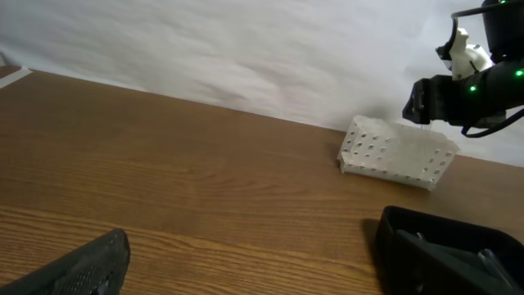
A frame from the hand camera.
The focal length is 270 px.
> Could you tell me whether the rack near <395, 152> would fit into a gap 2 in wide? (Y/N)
N.
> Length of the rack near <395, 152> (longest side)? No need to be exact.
7 in.
